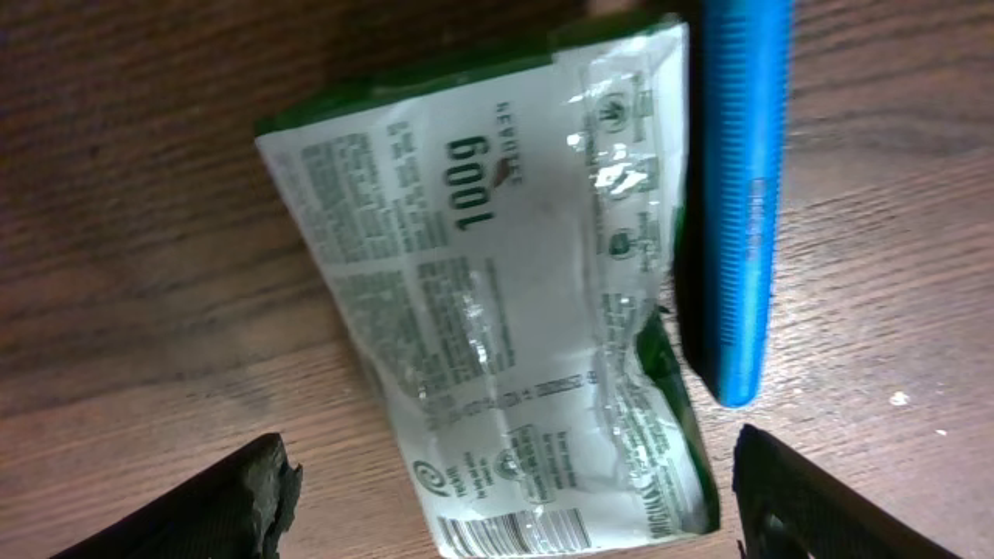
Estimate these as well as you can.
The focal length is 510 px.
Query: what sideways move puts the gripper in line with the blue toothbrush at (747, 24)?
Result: 35 millimeters to the right
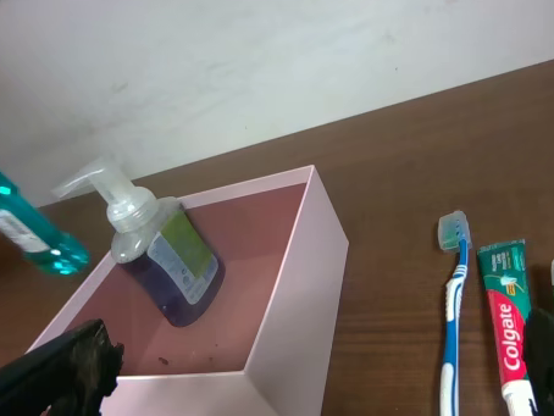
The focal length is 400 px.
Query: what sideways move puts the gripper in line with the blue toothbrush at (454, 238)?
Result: 123 millimeters to the right
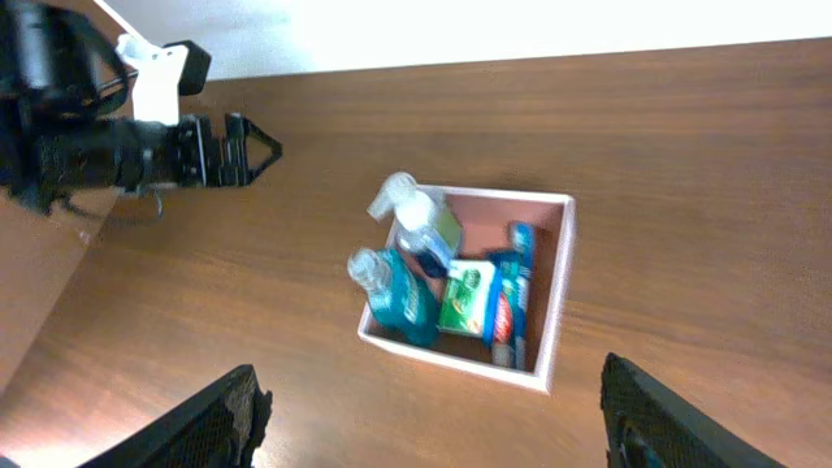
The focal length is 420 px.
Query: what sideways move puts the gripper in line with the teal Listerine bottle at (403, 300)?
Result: 11 millimeters to the left
